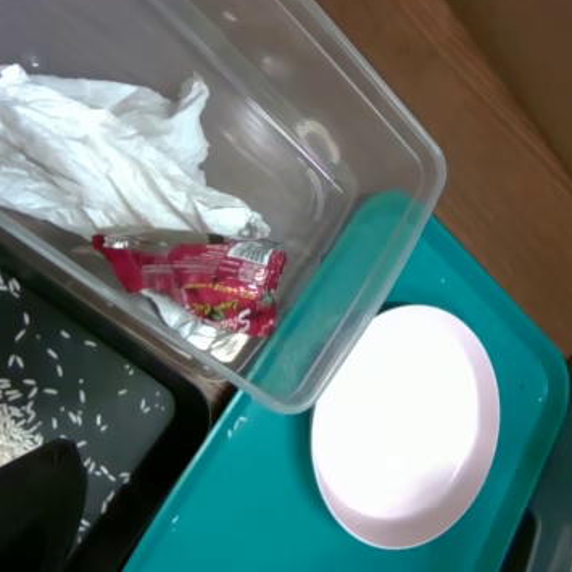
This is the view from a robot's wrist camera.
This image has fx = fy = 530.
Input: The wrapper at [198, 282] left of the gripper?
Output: yep
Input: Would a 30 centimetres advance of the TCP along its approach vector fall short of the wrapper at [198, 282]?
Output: nope
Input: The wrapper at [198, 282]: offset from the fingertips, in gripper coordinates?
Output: left by 7.9 centimetres, then down by 5.8 centimetres, then forward by 19.6 centimetres
